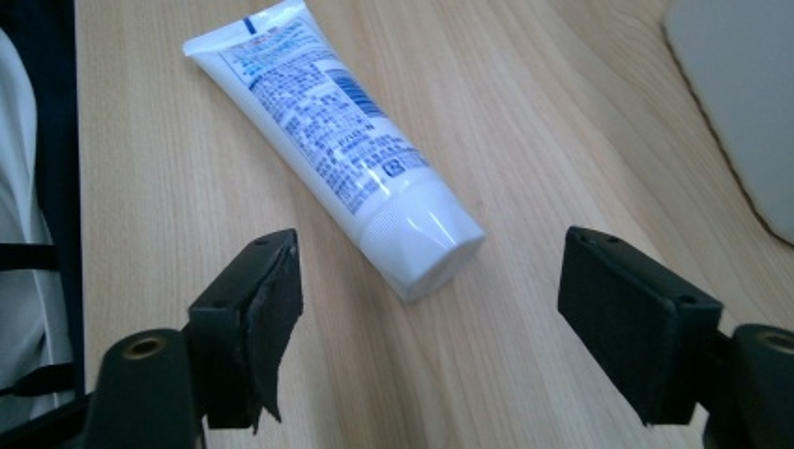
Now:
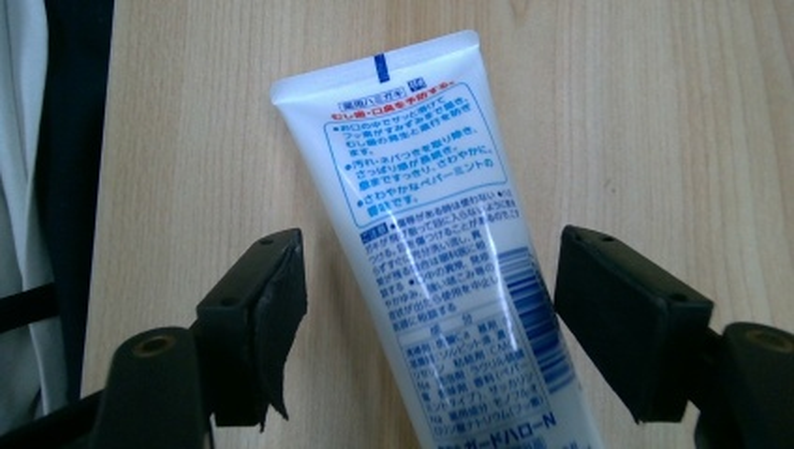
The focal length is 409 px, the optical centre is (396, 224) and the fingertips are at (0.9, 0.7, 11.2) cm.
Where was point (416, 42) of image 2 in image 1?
[267, 7]
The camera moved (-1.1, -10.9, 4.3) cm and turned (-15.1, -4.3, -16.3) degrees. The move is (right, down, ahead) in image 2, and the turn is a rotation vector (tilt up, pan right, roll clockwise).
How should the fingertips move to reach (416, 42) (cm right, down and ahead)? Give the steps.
Same point in image 1: (267, 7)
Lens distortion: small
Without the rotation = (267, 7) rotated by (15.1, 4.3, 16.3) degrees = (371, -183)
Shift in y = -183 - 42 = -225 px
Pixels from centre = -183 - 224 = -407 px
Depth = (focal length × move down - pixels from centre × move ahead) / shift = (409 × (-10.9) - (-407) × 4.3) / (-225) = (-4458.1 - (-1750.1)) / (-225) = -2708 / (-225) = 12.0 cm
Right of the camera = (x - centre x) × depth / focal length = (416 - 396) × 12.0 / 409 = 0.6 cm
Down from the camera = (y - centre y) × depth / focal length = (42 - 224) × 12.0 / 409 = -5.3 cm
From the fingertips = (right, down, depth) - fingertips = (0.6, -5.3, 12.0) - (0.9, 0.7, 11.2) = (-0.3, -6.0, 0.8) cm
Between the fingers? no
